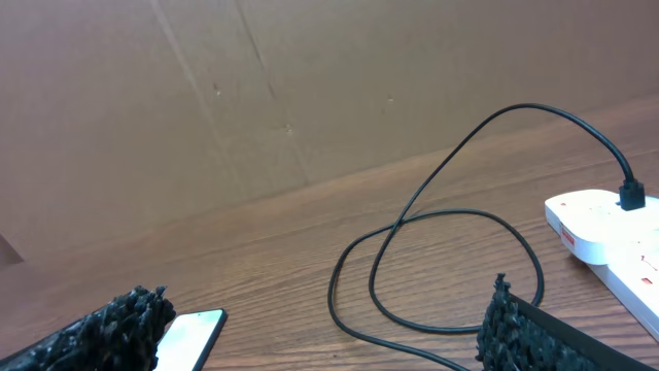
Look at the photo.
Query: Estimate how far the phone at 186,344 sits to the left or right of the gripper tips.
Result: 15.6 cm left, roughly.
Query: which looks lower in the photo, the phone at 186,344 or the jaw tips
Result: The phone at 186,344 is lower in the photo.
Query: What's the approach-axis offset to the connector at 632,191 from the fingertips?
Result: Approximately 15.6 cm.
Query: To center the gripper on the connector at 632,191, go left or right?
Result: Going by the photo, right.
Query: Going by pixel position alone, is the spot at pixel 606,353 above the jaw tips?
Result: No.
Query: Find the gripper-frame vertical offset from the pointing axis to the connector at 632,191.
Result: Go 3.8 cm down.
